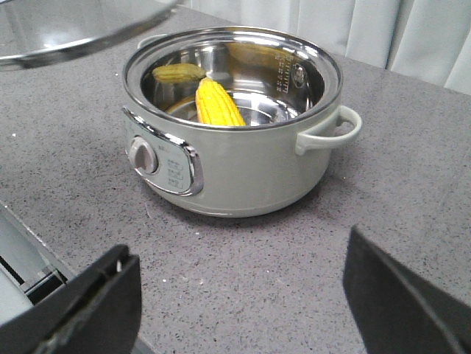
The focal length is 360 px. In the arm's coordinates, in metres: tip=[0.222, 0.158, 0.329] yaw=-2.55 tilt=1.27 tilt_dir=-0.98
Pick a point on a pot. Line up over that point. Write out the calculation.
Pot: pixel (236, 169)
Spot straight below the gripper: below the image
Gap right in the image ~ -0.002 m
Gap up in the image ~ 0.196 m
Image right, in the arm's axes = (cos(yaw), sin(yaw)) = (cos(-2.55), sin(-2.55)) = (-0.830, -0.558)
Image up, in the arm's axes = (-sin(yaw), cos(yaw)) = (0.558, -0.830)
Move = gap right * image right + gap up * image up = -0.002 * (-0.830, -0.558) + 0.196 * (0.558, -0.830) = (0.111, -0.162) m
Target = tip + move = (0.222, 0.158) + (0.111, -0.162) = (0.333, -0.004) m
Distance to move = sqrt(0.111**2 + (-0.162)**2) = 0.196 m
Already lined up (within 0.02 m)? 0.196 >= 0.02, so no
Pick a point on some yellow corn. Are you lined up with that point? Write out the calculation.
Yellow corn: pixel (218, 103)
Spot straight below the gripper: below the image
Gap right in the image ~ -0.023 m
Gap up in the image ~ 0.308 m
Image right, in the arm's axes = (cos(yaw), sin(yaw)) = (cos(-2.55), sin(-2.55)) = (-0.830, -0.558)
Image up, in the arm's axes = (-sin(yaw), cos(yaw)) = (0.558, -0.830)
Move = gap right * image right + gap up * image up = -0.023 * (-0.830, -0.558) + 0.308 * (0.558, -0.830) = (0.191, -0.243) m
Target = tip + move = (0.222, 0.158) + (0.191, -0.243) = (0.413, -0.085) m
Distance to move = sqrt(0.191**2 + (-0.243)**2) = 0.309 m
Lined up (within 0.02 m)? 0.309 >= 0.02, so no
